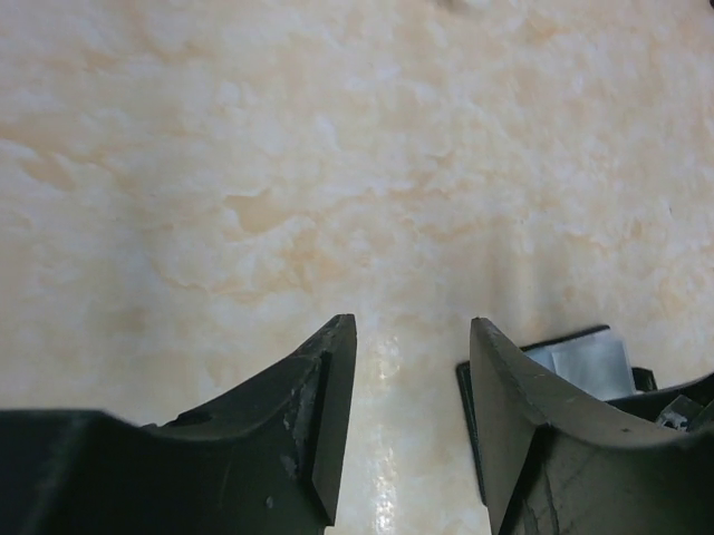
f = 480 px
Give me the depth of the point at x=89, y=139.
0.292 metres

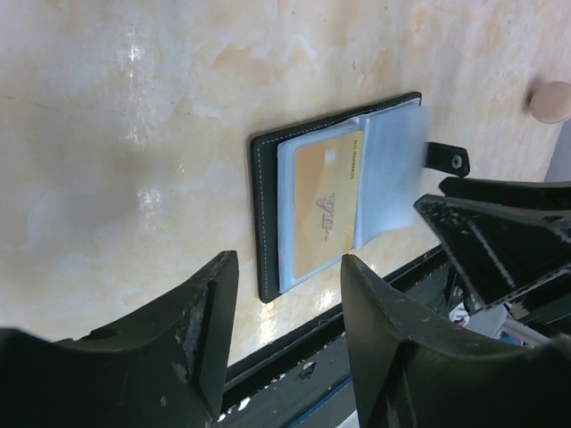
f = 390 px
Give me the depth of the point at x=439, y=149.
0.286 metres

